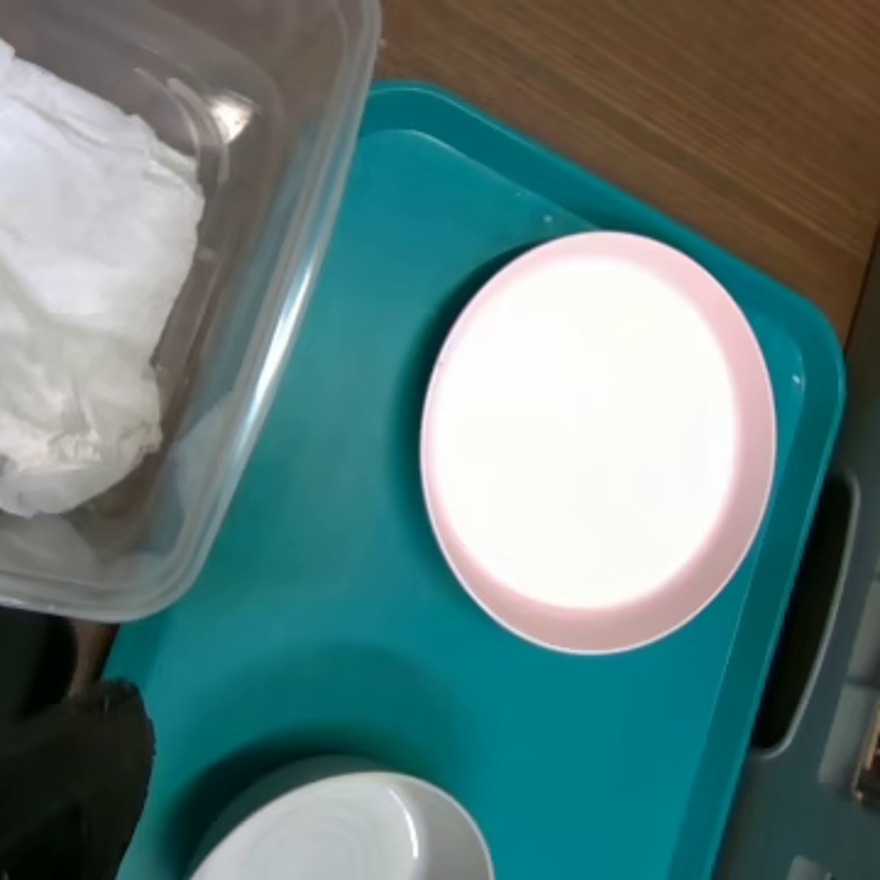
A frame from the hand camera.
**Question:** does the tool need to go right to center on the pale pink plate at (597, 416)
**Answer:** Yep.

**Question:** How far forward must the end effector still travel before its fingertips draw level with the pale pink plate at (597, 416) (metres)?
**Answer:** 0.27 m.

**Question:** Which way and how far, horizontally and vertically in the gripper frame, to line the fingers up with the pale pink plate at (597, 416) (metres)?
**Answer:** Right by 0.03 m, then down by 0.08 m.

